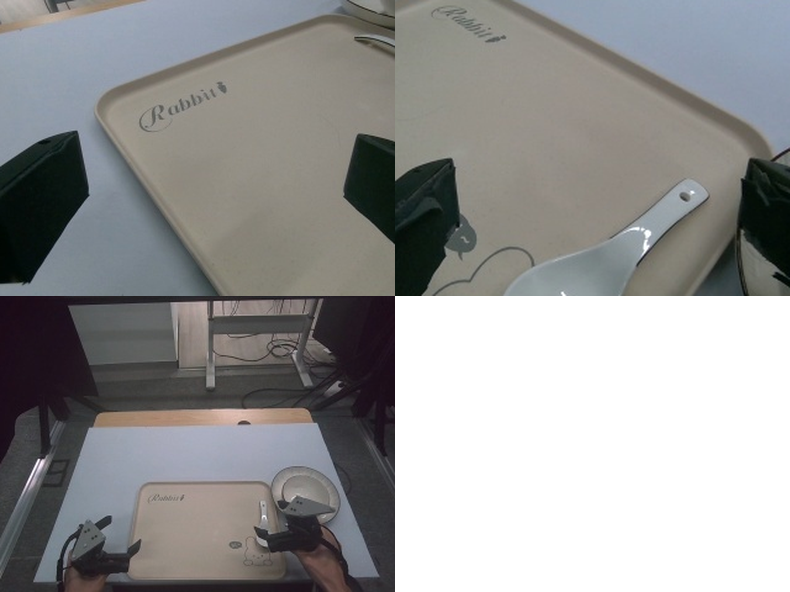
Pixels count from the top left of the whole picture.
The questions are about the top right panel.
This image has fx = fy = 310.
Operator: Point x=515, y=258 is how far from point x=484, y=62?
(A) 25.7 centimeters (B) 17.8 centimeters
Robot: B
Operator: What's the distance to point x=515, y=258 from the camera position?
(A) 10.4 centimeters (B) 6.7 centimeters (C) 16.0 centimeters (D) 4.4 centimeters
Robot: C
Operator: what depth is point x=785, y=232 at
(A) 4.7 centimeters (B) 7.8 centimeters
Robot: B
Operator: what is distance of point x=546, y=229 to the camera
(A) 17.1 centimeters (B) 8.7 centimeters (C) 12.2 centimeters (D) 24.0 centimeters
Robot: A
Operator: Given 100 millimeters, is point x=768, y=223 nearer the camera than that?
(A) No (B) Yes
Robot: B
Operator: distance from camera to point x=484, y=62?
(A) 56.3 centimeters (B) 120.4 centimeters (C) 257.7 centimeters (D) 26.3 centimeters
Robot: D
